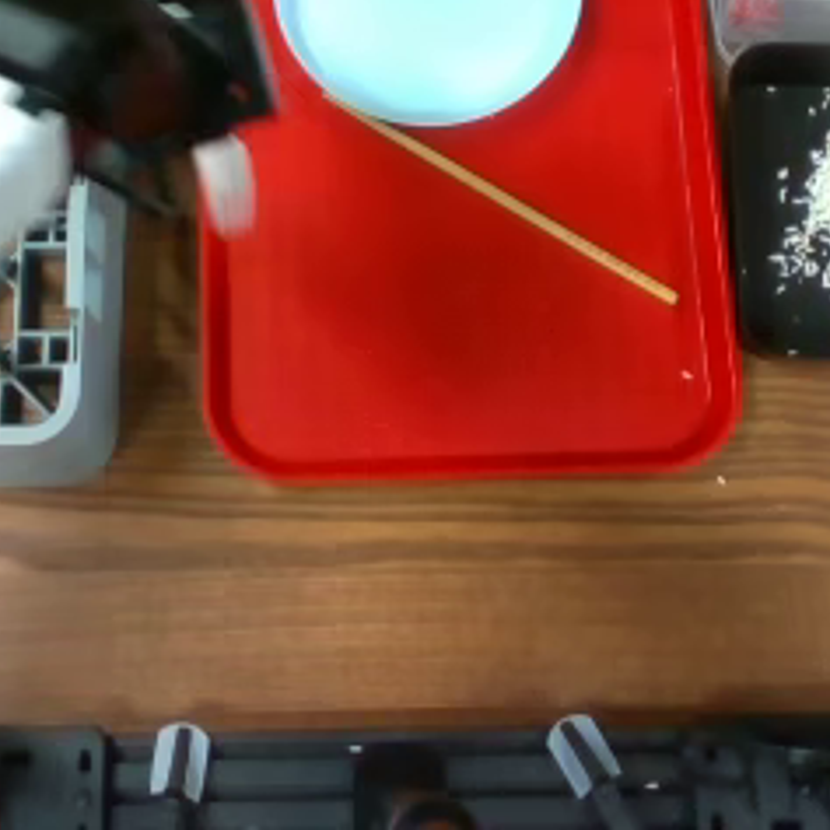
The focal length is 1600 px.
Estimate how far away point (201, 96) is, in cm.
67.3
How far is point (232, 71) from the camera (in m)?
0.69
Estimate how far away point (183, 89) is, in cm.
64.4
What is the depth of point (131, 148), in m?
0.70
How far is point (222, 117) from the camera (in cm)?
69.0
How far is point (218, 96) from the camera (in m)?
0.69
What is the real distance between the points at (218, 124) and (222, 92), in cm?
1.4
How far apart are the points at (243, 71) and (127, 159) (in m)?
0.06
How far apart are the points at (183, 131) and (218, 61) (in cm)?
3.5
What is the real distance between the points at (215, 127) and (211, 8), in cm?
5.2
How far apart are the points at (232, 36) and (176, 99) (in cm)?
6.2
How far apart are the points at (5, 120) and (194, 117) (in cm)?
19.4
